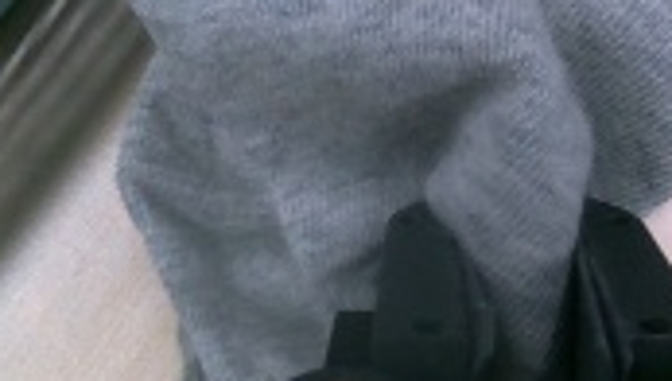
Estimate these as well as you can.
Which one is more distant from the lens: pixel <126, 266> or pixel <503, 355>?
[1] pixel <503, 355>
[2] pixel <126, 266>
2
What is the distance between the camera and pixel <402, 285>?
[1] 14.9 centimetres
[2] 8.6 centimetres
2
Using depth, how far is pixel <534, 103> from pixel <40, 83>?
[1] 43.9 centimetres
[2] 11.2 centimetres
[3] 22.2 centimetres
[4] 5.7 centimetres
2
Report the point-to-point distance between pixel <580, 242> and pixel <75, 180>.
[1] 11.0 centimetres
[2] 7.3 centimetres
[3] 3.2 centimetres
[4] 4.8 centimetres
1
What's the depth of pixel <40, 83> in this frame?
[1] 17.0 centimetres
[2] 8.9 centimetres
1
